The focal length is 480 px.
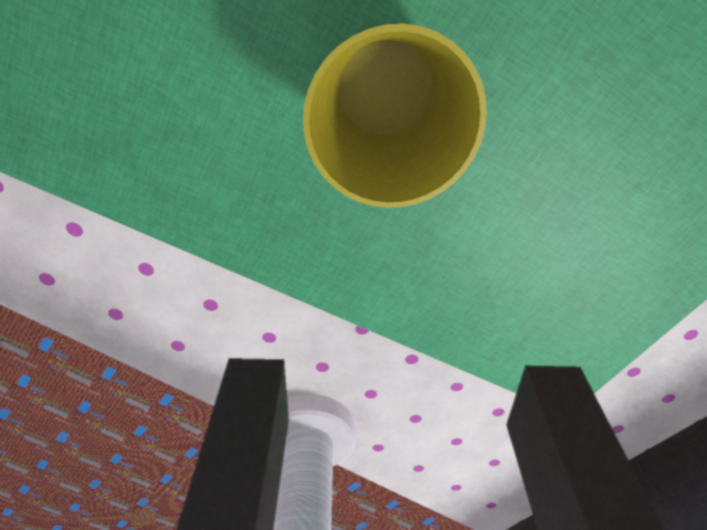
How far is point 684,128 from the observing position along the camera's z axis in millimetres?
321

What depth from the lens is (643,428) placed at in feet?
1.609

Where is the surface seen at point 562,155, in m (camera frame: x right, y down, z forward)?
(0.143, -0.075, 0.330)

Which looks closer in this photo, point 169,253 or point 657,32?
point 657,32

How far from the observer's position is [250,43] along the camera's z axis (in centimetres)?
29.0

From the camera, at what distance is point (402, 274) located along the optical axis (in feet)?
1.254

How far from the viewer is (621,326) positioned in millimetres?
413

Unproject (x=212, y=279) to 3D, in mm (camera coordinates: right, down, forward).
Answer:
(-113, 12, 386)

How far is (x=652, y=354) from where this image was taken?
0.435 metres

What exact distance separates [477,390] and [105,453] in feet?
5.377

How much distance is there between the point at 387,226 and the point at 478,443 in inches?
10.91

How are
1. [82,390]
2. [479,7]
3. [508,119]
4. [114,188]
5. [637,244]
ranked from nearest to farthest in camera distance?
[479,7]
[508,119]
[114,188]
[637,244]
[82,390]

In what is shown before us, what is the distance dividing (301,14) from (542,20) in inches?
5.61

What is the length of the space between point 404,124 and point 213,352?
259 mm

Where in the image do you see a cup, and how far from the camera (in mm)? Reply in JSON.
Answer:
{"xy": [394, 115], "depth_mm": 310}

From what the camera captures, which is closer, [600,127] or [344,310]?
[600,127]

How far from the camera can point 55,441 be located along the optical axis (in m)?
1.626

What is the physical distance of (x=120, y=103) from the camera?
309 millimetres
